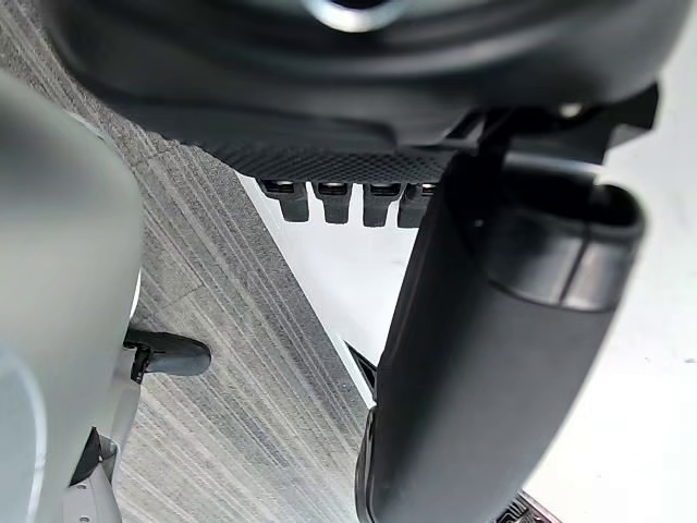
Give me the range from the camera to the point at x=154, y=389.
A) 58.6 cm B) 30.2 cm
A
Is it the case that the point at x=301, y=478 is closer to the camera than the point at x=664, y=307?
A) No B) Yes
A
What is the depth separation between the point at x=672, y=294 and the point at x=266, y=486, the farther of the two?
A) 30.0 cm B) 63.7 cm C) 135.0 cm
B
